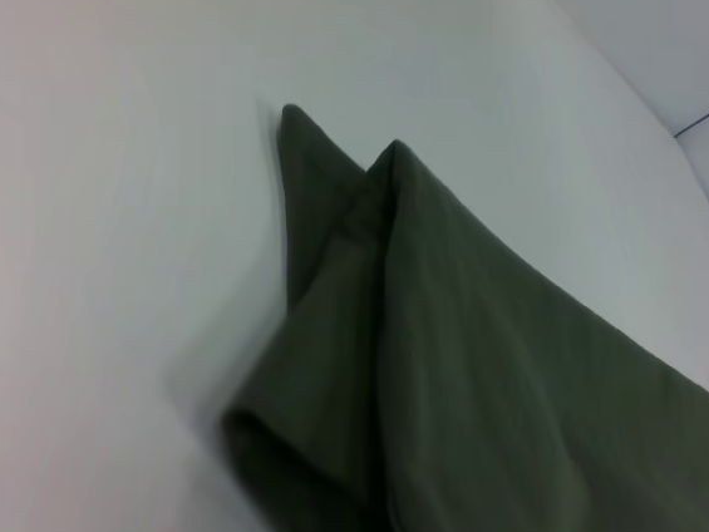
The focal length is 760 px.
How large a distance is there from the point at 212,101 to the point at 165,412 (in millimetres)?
137

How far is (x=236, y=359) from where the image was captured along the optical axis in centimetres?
22.7

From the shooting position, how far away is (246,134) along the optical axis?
29.6 cm

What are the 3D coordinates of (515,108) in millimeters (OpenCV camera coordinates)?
(125, -123, 605)

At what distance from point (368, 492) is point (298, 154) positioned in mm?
145

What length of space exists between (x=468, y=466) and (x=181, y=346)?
11.4cm

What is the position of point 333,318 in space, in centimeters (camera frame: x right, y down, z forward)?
(-0.7, 1.7, 25.0)

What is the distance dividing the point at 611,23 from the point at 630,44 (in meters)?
0.049

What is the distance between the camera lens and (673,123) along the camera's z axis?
1.174 metres

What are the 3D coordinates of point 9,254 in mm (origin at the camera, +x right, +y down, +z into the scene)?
(-85, -3, 187)

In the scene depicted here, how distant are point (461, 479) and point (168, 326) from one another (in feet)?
0.373

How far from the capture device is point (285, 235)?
0.281 m

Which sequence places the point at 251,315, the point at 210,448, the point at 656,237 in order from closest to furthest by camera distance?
1. the point at 210,448
2. the point at 251,315
3. the point at 656,237

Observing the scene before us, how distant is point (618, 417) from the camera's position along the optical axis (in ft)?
1.362

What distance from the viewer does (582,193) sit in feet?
2.055

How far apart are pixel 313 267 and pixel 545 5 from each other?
2.512 feet

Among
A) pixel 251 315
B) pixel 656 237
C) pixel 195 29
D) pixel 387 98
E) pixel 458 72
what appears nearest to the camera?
pixel 251 315

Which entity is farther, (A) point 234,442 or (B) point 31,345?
(A) point 234,442

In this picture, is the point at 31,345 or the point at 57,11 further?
the point at 57,11

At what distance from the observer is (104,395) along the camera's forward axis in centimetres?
18.6

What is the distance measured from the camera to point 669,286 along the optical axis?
684 millimetres

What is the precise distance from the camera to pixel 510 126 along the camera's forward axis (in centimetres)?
57.1

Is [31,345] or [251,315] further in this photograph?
[251,315]
